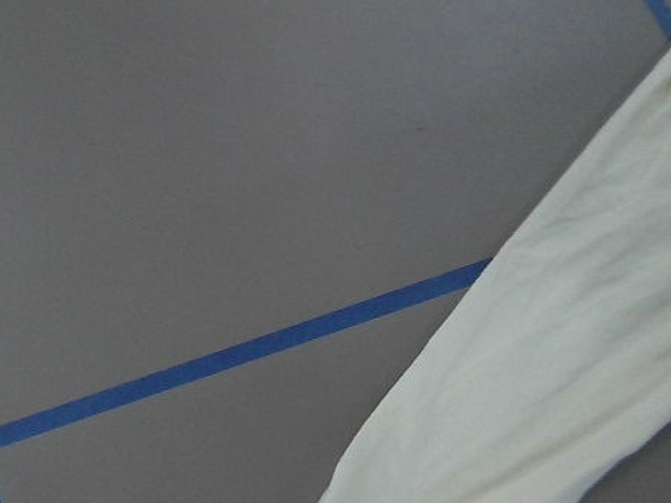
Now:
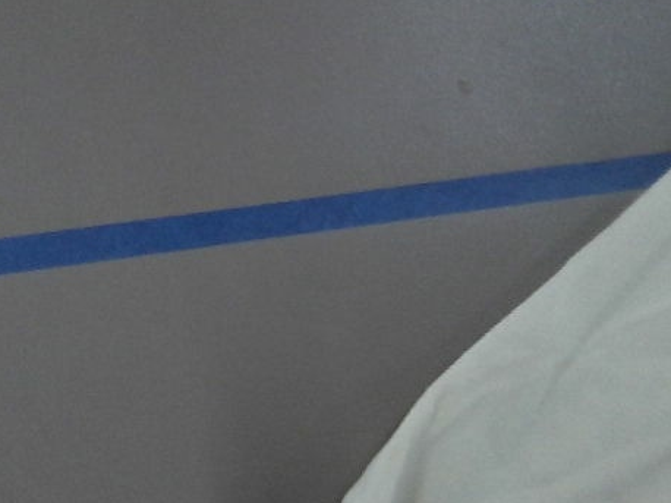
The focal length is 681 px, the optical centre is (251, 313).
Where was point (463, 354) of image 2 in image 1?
[378, 404]
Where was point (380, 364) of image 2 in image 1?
[335, 416]
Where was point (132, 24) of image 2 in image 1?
[165, 246]
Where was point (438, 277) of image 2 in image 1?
[361, 361]
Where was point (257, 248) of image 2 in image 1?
[257, 363]
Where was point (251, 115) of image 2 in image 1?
[241, 286]
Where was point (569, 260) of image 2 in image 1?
[431, 338]
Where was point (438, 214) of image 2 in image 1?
[356, 324]
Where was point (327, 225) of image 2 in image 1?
[294, 342]
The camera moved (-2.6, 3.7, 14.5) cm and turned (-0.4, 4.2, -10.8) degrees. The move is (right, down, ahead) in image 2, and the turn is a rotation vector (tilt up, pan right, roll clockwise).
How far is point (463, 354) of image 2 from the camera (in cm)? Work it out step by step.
Match in image 1: (378, 404)
Lens distortion: small
Corrected for the turn = (378, 404) rotated by (0.4, -4.2, 10.8) degrees = (309, 416)
Shift in x = 309 - 463 = -154 px
Pixels from centre = 309 - 251 = 58 px
Depth = (focal length · move right - pixels from centre · move ahead) / shift = (681 · (-2.6) - 58 · 14.5) / (-154) = (-1770.6 - 841) / (-154) = -2611.6 / (-154) = 17.0 cm
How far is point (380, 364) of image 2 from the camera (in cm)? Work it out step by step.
Match in image 1: (335, 416)
Lens distortion: small
Corrected for the turn = (335, 416) rotated by (0.4, -4.2, 10.8) degrees = (265, 420)
Shift in x = 265 - 380 = -115 px
Pixels from centre = 265 - 251 = 14 px
Depth = (focal length · move right - pixels from centre · move ahead) / shift = (681 · (-2.6) - 14 · 14.5) / (-115) = (-1770.6 - 203) / (-115) = -1973.6 / (-115) = 17.2 cm
